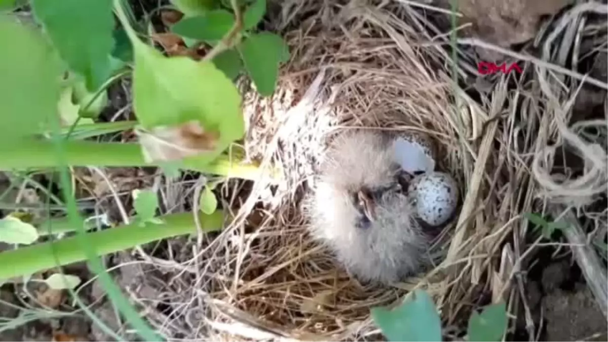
estimated depth of the heart-shaped green leaf located at x=185, y=97 - 38.3 centimeters.
